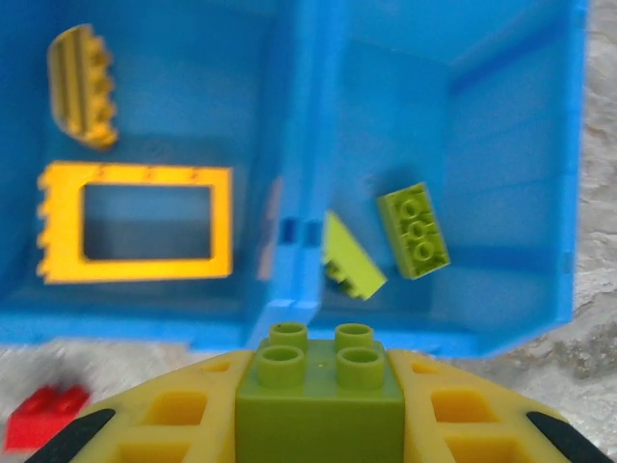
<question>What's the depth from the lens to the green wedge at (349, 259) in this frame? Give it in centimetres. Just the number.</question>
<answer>25.0</answer>
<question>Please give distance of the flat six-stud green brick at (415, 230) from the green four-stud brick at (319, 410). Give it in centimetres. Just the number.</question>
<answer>22.7</answer>
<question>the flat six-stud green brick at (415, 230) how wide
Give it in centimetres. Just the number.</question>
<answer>3.7</answer>
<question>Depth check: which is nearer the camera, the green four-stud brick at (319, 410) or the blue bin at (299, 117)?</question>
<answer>green four-stud brick</answer>
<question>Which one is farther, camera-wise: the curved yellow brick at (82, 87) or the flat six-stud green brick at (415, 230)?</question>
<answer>flat six-stud green brick</answer>
